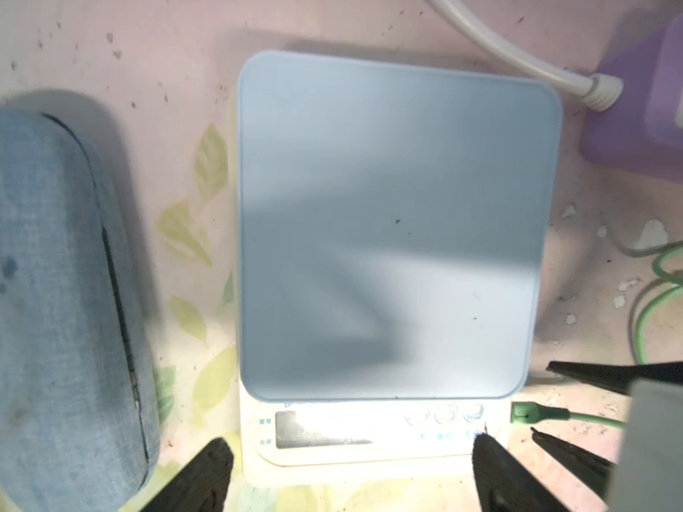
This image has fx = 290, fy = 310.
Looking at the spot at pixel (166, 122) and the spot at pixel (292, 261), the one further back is the spot at pixel (166, 122).
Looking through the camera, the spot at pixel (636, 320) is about 16 centimetres away.
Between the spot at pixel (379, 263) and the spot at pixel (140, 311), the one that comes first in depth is the spot at pixel (379, 263).
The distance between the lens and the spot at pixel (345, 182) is 11 centimetres.
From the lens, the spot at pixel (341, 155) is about 11 centimetres away.
